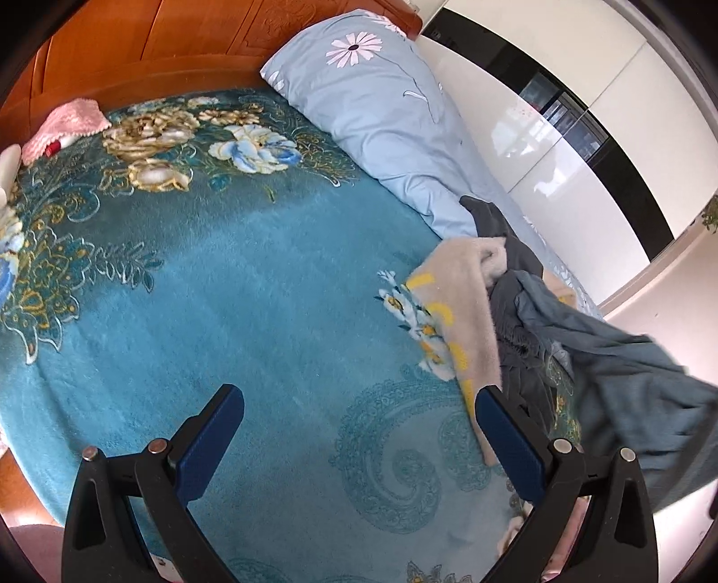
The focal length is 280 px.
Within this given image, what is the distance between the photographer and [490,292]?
36.8cm

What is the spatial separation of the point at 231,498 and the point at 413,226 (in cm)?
52.1

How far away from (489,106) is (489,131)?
15.2 cm

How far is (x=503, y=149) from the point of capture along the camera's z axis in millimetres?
1231

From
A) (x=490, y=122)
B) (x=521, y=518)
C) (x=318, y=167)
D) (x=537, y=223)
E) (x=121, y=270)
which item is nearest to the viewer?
(x=121, y=270)

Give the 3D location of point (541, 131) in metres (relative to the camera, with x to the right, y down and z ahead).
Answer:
(1.020, -0.985, 1.040)

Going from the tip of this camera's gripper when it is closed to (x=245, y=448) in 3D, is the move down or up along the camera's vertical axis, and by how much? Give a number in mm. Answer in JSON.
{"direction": "down", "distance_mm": 80}

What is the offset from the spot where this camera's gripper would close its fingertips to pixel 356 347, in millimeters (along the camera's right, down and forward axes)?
(0, 8, 176)

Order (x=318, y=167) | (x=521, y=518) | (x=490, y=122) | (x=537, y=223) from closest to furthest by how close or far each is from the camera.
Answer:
(x=521, y=518), (x=318, y=167), (x=490, y=122), (x=537, y=223)

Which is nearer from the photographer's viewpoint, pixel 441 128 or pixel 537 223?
pixel 441 128

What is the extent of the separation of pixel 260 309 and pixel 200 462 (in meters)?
0.22

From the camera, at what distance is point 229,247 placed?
0.29 m

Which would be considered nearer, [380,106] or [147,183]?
[147,183]

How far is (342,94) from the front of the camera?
517mm

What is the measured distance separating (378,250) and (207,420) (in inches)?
14.82

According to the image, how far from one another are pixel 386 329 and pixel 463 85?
1.57 m

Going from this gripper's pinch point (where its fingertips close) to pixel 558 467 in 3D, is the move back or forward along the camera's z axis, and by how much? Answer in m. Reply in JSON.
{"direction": "back", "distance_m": 0.079}

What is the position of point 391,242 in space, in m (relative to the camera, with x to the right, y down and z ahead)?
(0.056, -0.111, 0.449)

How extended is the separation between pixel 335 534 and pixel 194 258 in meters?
0.31

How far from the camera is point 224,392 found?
95 millimetres

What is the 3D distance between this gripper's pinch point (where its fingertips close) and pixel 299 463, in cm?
13.4

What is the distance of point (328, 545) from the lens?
0.17 m

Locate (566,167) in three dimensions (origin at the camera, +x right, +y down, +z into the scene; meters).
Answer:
(1.192, -0.804, 1.083)

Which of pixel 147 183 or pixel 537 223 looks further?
pixel 537 223

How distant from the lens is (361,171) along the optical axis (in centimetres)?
55.5

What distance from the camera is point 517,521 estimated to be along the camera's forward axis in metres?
0.25

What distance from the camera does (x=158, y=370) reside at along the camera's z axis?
0.617ft
